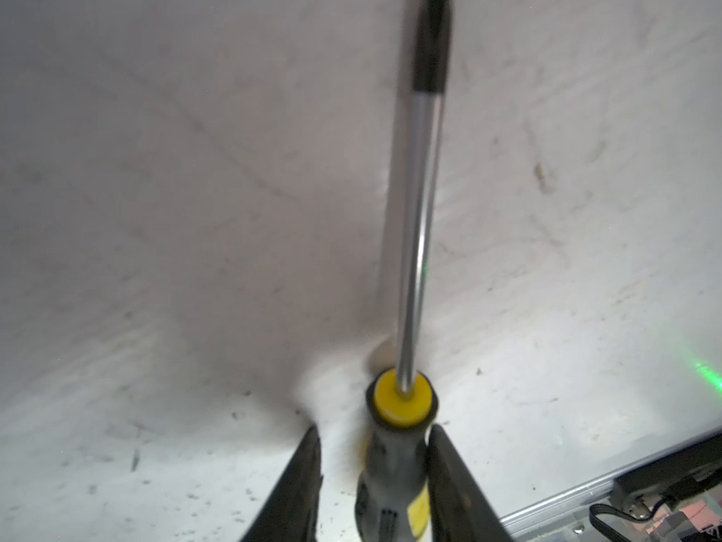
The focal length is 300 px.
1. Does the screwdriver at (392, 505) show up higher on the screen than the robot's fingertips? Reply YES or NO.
NO
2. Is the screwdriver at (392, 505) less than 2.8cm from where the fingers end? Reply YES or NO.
YES
